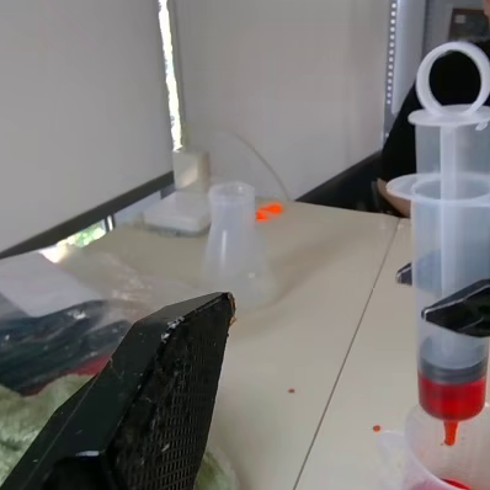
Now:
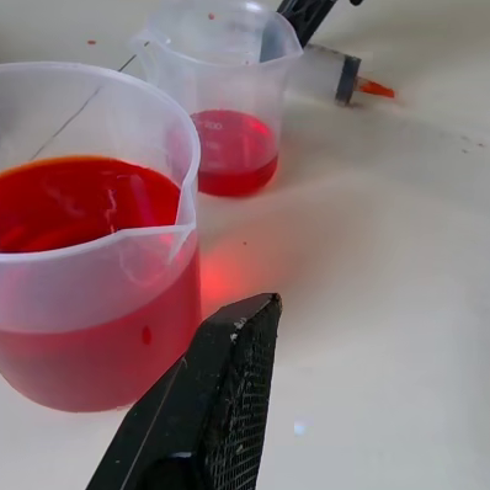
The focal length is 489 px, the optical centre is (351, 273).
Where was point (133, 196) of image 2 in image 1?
out of view
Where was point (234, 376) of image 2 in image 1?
on the gripper
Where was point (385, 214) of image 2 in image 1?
out of view
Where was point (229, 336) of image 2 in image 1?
on the gripper
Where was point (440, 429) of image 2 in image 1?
out of view
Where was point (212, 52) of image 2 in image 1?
[431, 430]
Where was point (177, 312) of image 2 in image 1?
out of view
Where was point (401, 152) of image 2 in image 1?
out of view
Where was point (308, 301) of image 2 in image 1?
out of view
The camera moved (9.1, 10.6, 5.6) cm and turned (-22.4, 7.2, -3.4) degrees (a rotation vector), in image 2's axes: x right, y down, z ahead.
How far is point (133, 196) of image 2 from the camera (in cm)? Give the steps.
Match in image 1: out of view, so can't triangulate
Depth by eye ≈ 20.7 cm
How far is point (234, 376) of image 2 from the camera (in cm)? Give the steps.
Match in image 1: it moves with the camera, so can't triangulate
Depth by eye ≈ 7.1 cm
